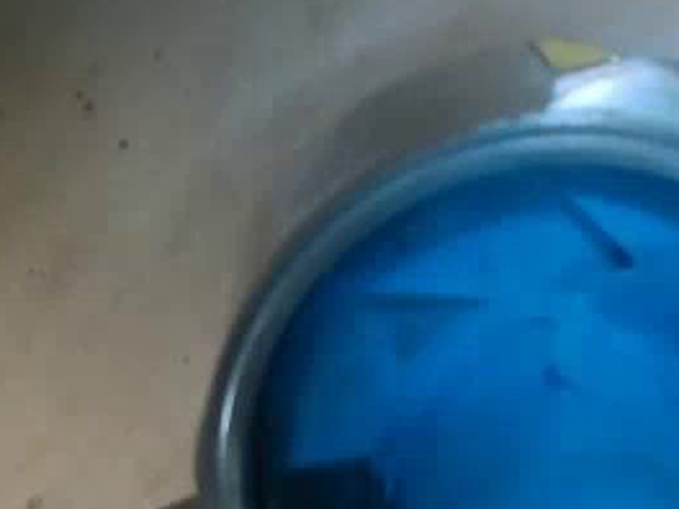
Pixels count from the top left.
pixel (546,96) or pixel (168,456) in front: Pixel (546,96).
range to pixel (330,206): 11.7 cm.
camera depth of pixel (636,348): 10.8 cm.
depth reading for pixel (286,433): 11.7 cm.
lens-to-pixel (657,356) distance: 10.9 cm.
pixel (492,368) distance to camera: 10.5 cm.
